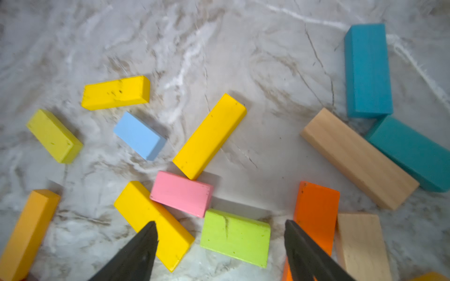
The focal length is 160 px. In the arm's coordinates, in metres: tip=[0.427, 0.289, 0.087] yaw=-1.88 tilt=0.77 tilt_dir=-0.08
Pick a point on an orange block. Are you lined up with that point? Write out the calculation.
Orange block: pixel (317, 199)
Spot straight below the gripper: (234, 215)
Offset right in the picture ≈ 0.071 m
Offset up in the picture ≈ 0.014 m
Picture right, in the arm's axes = (cos(yaw), sin(yaw)) = (cos(-1.88), sin(-1.88)) = (-0.304, -0.953)
Picture up, in the arm's axes = (-sin(yaw), cos(yaw)) = (0.953, -0.304)
Move = offset right × picture right + offset up × picture up = 0.071 × (-0.304, -0.953) + 0.014 × (0.953, -0.304) = (-0.008, -0.072) m
New position = tip + move = (0.427, 0.289) + (-0.008, -0.072) = (0.419, 0.217) m
Length of the move = √((-0.008)² + (-0.072)²) = 0.072 m
Lined up (within 0.02 m)? 0.072 ≥ 0.02, so no
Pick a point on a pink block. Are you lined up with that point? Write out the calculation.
Pink block: pixel (185, 194)
Spot straight below the gripper: (234, 215)
Offset right in the picture ≈ -0.048 m
Offset up in the picture ≈ 0.016 m
Picture right, in the arm's axes = (cos(yaw), sin(yaw)) = (cos(-1.88), sin(-1.88)) = (-0.304, -0.953)
Picture up, in the arm's axes = (-sin(yaw), cos(yaw)) = (0.953, -0.304)
Move = offset right × picture right + offset up × picture up = -0.048 × (-0.304, -0.953) + 0.016 × (0.953, -0.304) = (0.030, 0.041) m
New position = tip + move = (0.427, 0.289) + (0.030, 0.041) = (0.457, 0.330) m
Length of the move = √(0.030² + 0.041²) = 0.051 m
Lined up (within 0.02 m)? 0.051 ≥ 0.02, so no
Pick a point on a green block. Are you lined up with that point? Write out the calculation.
Green block: pixel (236, 236)
Spot straight below the gripper: (234, 215)
Offset right in the picture ≈ 0.001 m
Offset up in the picture ≈ -0.016 m
Picture right, in the arm's axes = (cos(yaw), sin(yaw)) = (cos(-1.88), sin(-1.88)) = (-0.304, -0.953)
Picture up, in the arm's axes = (-sin(yaw), cos(yaw)) = (0.953, -0.304)
Move = offset right × picture right + offset up × picture up = 0.001 × (-0.304, -0.953) + (-0.016) × (0.953, -0.304) = (-0.016, 0.004) m
New position = tip + move = (0.427, 0.289) + (-0.016, 0.004) = (0.411, 0.293) m
Length of the move = √((-0.016)² + 0.004²) = 0.016 m
Lined up (within 0.02 m)? 0.016 < 0.02, so yes
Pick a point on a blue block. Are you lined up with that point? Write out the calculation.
Blue block: pixel (369, 96)
Spot straight below the gripper: (234, 215)
Offset right in the picture ≈ 0.126 m
Offset up in the picture ≈ 0.099 m
Picture right, in the arm's axes = (cos(yaw), sin(yaw)) = (cos(-1.88), sin(-1.88)) = (-0.304, -0.953)
Picture up, in the arm's axes = (-sin(yaw), cos(yaw)) = (0.953, -0.304)
Move = offset right × picture right + offset up × picture up = 0.126 × (-0.304, -0.953) + 0.099 × (0.953, -0.304) = (0.056, -0.150) m
New position = tip + move = (0.427, 0.289) + (0.056, -0.150) = (0.483, 0.139) m
Length of the move = √(0.056² + (-0.150)²) = 0.160 m
Lined up (within 0.02 m)? 0.160 ≥ 0.02, so no
